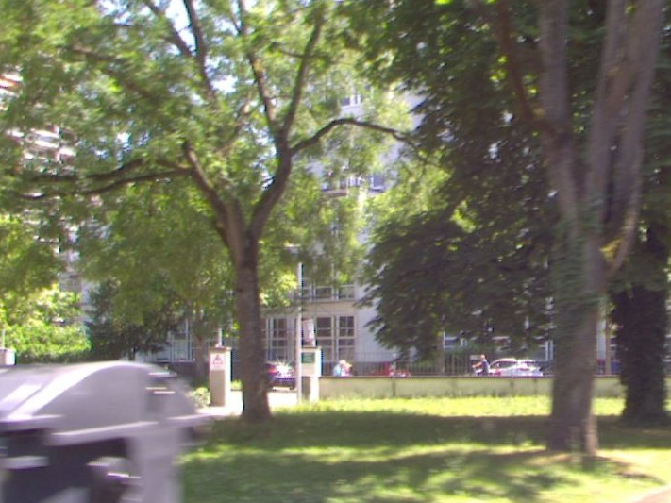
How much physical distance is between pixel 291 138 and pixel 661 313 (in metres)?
7.96

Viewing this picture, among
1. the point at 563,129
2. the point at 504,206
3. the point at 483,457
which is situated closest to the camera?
the point at 483,457

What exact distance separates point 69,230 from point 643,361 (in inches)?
452

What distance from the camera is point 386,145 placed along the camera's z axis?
22.8 metres

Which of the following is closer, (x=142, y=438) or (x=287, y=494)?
(x=142, y=438)

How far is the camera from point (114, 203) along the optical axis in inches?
752

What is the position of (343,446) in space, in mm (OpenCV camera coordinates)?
(136, 2626, 12910)

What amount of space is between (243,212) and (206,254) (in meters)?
9.13

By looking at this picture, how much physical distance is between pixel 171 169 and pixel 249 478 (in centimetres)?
1034

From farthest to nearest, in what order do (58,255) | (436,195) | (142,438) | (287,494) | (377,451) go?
1. (58,255)
2. (436,195)
3. (377,451)
4. (287,494)
5. (142,438)

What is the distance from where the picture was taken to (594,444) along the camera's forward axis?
36.2ft

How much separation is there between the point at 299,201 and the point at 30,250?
6.18 m

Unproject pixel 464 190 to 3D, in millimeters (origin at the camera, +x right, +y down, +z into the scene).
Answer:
(3021, -1366, 21388)

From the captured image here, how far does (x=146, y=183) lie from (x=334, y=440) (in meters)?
7.47

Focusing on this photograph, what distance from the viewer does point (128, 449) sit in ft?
11.6

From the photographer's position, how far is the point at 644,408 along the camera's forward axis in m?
17.1

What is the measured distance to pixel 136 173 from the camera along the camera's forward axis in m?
22.2

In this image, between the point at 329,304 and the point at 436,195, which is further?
the point at 329,304

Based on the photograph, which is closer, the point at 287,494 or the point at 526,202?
the point at 287,494

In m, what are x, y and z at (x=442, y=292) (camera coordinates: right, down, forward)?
(2.25, 0.80, 19.28)

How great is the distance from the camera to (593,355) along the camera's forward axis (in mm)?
11156

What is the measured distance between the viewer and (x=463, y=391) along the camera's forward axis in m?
29.3

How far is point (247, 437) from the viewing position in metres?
15.4
